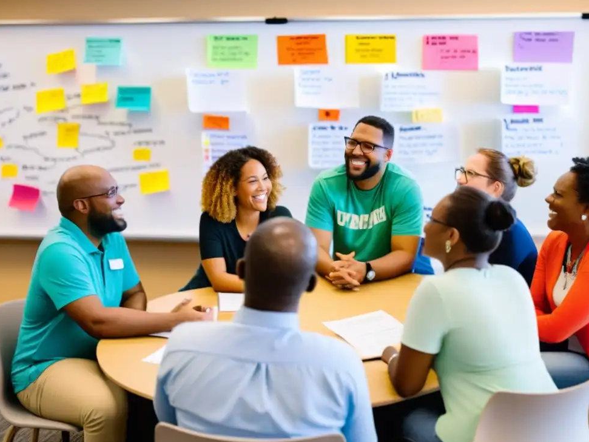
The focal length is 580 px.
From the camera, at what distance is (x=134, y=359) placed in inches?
69.7

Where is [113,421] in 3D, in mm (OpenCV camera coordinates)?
(-557, 615, 1800)

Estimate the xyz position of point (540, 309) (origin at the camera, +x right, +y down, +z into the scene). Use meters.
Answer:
(0.96, 0.34, 2.27)

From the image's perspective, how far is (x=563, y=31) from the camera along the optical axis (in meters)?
3.22

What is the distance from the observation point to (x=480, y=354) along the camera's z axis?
1.44 metres

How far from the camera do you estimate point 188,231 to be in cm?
362

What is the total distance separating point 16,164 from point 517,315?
323 centimetres

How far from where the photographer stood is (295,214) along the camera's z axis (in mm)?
3551

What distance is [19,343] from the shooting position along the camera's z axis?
2.02m

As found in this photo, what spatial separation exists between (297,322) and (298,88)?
2322mm

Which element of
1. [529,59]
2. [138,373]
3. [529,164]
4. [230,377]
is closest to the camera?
[230,377]

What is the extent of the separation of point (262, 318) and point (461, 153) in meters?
2.45

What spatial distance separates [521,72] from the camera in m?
3.24

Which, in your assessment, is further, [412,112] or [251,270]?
[412,112]

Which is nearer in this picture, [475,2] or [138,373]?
[138,373]

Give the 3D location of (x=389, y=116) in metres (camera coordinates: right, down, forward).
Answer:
(0.55, -0.60, 3.37)

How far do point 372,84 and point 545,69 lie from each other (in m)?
0.96

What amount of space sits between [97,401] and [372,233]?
1.41 m

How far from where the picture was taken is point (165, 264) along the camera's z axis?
3.73 m

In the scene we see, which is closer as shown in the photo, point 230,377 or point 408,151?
point 230,377

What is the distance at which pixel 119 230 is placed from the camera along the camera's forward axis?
215 cm

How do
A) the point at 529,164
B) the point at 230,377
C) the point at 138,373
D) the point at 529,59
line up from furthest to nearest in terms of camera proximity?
the point at 529,59 > the point at 529,164 > the point at 138,373 > the point at 230,377

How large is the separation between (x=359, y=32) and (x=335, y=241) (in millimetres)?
1292
